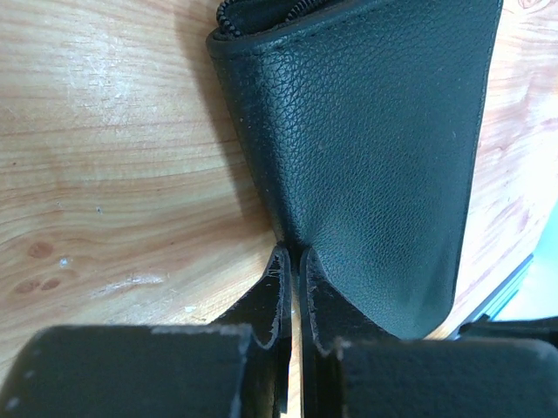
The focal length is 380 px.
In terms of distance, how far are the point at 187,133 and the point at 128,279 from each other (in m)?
0.05

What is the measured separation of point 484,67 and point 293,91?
12.6 centimetres

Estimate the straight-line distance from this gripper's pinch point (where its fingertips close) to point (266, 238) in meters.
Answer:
0.02

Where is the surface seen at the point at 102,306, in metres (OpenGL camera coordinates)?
(-0.055, -0.030, -0.119)

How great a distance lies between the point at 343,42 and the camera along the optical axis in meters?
0.11

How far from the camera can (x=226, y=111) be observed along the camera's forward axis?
0.392 ft

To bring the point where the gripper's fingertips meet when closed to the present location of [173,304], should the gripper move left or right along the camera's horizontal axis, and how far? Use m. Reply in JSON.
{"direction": "left", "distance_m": 0.045}

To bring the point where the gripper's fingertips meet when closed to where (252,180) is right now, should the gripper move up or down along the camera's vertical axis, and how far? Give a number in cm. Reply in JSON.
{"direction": "up", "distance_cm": 2.9}

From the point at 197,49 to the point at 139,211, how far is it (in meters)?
0.05

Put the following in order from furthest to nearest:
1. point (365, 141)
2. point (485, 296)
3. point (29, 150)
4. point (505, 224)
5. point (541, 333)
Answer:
point (485, 296)
point (505, 224)
point (541, 333)
point (365, 141)
point (29, 150)

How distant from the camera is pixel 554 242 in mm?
642

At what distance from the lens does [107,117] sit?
0.321 ft

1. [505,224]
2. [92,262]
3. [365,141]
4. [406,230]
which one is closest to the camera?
[92,262]

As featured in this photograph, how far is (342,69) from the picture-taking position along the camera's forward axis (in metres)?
0.12

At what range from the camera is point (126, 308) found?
0.12 metres

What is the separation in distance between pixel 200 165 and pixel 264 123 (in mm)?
26

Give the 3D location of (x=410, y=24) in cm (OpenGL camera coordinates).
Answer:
(4.7, 6.5, -13.1)

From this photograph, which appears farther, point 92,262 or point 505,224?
point 505,224

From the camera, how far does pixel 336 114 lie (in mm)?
125

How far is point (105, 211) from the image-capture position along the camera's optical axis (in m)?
0.11

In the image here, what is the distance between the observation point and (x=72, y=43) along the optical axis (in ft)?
0.28

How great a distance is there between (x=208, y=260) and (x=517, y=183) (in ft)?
1.23

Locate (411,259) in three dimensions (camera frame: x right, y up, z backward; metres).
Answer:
(0.074, -0.028, -0.206)

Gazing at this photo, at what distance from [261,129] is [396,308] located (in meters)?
0.15

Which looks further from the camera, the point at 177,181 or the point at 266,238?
the point at 266,238

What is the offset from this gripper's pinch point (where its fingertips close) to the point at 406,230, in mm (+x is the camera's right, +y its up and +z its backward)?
(59, 8, -41)

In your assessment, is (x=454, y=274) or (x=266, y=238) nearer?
(x=266, y=238)
